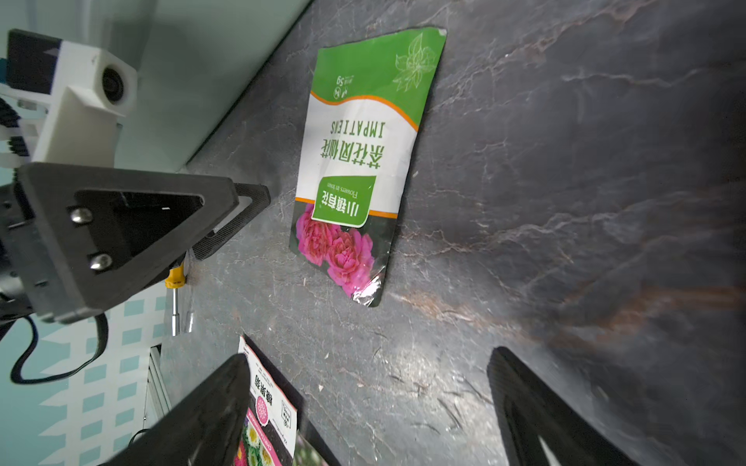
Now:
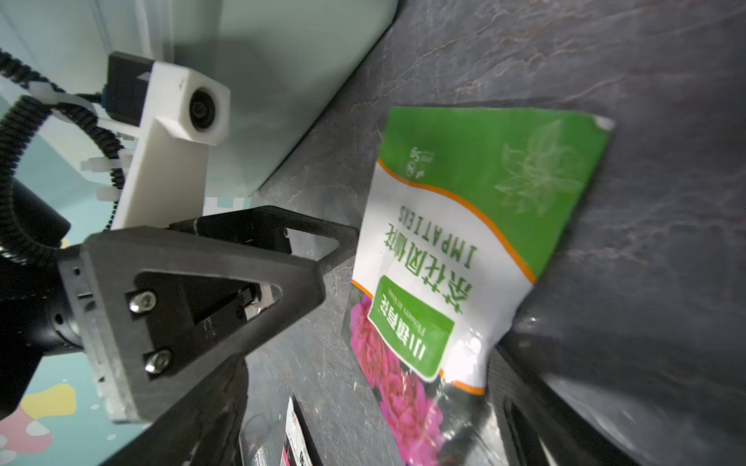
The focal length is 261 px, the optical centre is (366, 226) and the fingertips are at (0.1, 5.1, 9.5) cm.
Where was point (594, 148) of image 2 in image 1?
[439, 45]
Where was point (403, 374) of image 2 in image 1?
[344, 234]
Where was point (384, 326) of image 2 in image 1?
[326, 211]
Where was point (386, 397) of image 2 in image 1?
[332, 260]
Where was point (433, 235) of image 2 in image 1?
[356, 129]
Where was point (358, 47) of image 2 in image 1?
[291, 9]
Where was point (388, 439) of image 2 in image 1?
[334, 299]
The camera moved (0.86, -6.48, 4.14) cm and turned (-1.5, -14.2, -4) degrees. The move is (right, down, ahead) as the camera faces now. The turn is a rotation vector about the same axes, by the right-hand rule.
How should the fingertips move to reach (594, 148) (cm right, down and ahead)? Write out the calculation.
Match in image 1: (439, 45)
Lens distortion: small, but non-square pixels can throw off triangulation
Depth by eye ≈ 7.5 cm
Right of the camera ≈ 6.6 cm
Down from the camera ≈ -2.1 cm
From the fingertips = (right, down, depth) − fingertips = (6.6, -2.1, 7.5) − (0.1, 5.1, 9.5) = (6.5, -7.2, -2.0) cm
If I closed now, would that point be between the fingertips? no
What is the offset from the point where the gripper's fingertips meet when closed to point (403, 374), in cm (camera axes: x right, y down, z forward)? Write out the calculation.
Match in image 1: (344, 234)
Lens distortion: small
Without the rotation = (344, 234) rotated by (1.5, 14.2, 4) degrees = (409, 228)
Disparity in y = 228 − 374 = -146 px
Pixels from centre = 228 − 226 = 2 px
Depth = (focal length × move down − pixels from centre × move ahead) ÷ disparity = (261 × (-6.48) − 2 × 4.14) ÷ (-146) = (-1691.28 − 8.28) ÷ (-146) = -1699.56 ÷ (-146) = 11.6 cm
Right of the camera ≈ 1.6 cm
Down from the camera ≈ 6.1 cm
From the fingertips = (right, down, depth) − fingertips = (1.6, 6.1, 11.6) − (0.1, 5.1, 9.5) = (1.5, 1.0, 2.1) cm
If I closed now, would that point be between the fingertips? no
